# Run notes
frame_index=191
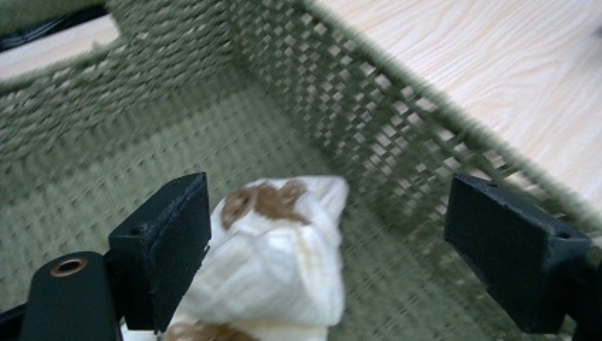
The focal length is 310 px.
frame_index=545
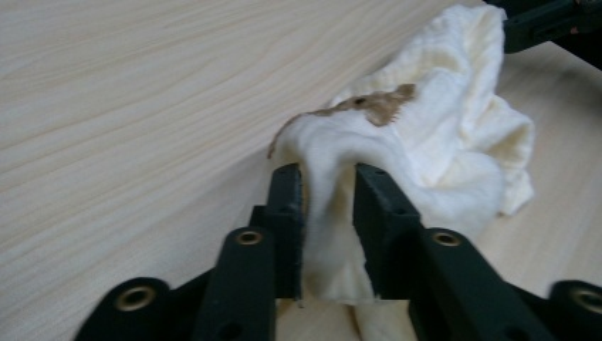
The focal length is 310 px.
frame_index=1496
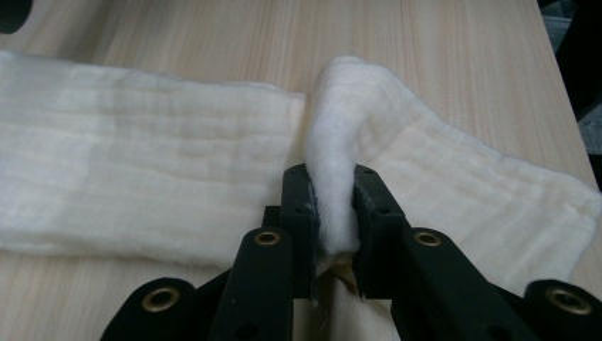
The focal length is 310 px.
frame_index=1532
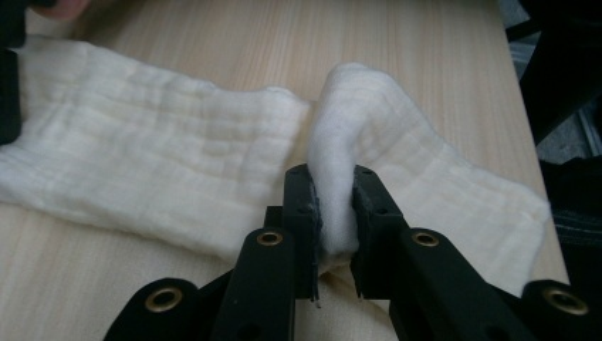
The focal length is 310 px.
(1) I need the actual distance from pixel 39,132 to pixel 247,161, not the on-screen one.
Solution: 77 mm
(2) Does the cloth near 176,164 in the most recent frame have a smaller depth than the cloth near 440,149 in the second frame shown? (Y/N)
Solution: Y
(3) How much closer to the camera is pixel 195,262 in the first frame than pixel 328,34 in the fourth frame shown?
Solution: 93 mm
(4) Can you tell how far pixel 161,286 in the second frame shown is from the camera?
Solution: 61 mm
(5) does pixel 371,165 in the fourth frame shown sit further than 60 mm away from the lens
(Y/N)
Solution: Y
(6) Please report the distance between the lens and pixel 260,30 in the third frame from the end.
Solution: 241 mm
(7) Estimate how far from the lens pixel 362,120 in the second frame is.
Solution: 129 mm
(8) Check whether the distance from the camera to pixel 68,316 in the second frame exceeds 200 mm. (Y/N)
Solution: N
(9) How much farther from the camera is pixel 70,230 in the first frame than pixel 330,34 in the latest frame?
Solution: 44 mm
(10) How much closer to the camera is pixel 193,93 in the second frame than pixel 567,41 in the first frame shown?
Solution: 158 mm
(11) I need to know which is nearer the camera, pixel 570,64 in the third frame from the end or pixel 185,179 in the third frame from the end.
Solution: pixel 185,179 in the third frame from the end
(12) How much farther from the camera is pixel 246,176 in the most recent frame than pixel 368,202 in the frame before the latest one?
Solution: 29 mm
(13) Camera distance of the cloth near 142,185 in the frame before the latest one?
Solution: 100 mm
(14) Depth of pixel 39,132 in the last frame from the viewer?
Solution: 112 mm
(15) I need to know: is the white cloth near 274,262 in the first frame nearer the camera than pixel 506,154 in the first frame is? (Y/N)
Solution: N
